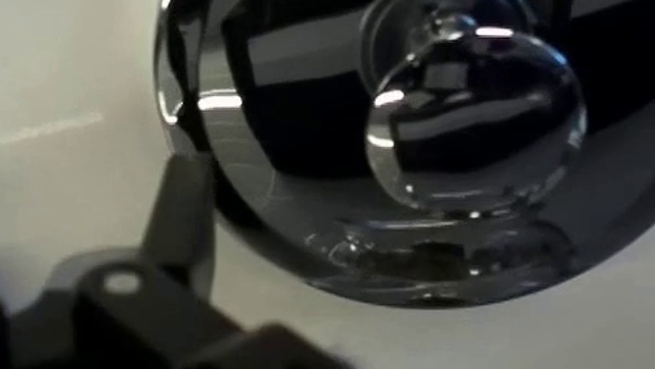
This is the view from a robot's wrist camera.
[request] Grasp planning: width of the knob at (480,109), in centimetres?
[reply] 4.6 cm.
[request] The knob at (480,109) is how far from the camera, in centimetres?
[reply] 19.8 cm.
